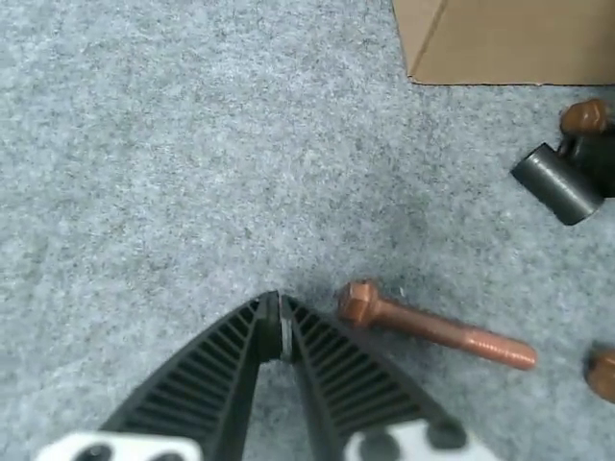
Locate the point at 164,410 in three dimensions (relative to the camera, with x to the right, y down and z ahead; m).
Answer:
(-0.027, 0.035, 0.084)

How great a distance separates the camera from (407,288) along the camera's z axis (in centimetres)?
17.1

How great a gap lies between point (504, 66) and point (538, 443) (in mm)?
161

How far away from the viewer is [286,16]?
0.716 feet

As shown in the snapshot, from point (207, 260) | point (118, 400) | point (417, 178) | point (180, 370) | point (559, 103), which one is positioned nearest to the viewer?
point (180, 370)

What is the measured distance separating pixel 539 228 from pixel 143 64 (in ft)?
0.621

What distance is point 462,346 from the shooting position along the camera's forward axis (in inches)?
6.20

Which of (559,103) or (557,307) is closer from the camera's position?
(557,307)

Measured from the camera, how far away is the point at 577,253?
186 millimetres

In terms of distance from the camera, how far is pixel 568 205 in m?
0.181

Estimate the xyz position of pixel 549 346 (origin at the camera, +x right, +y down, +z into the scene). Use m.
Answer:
(0.095, 0.045, 0.170)

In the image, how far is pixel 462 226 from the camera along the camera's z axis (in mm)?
184

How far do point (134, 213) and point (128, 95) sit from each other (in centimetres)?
5.6

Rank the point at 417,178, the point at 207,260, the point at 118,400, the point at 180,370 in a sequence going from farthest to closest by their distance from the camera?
1. the point at 417,178
2. the point at 207,260
3. the point at 118,400
4. the point at 180,370

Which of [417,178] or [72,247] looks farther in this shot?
[417,178]

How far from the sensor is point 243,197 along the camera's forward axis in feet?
0.584

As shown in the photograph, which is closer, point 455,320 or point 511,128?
point 455,320

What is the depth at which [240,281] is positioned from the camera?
0.165m

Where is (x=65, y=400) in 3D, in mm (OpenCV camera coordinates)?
(-79, 56, 143)

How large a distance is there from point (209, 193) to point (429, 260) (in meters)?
0.094

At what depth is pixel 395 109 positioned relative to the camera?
0.669 feet

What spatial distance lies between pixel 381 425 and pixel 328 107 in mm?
152

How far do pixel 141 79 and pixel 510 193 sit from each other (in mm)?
171
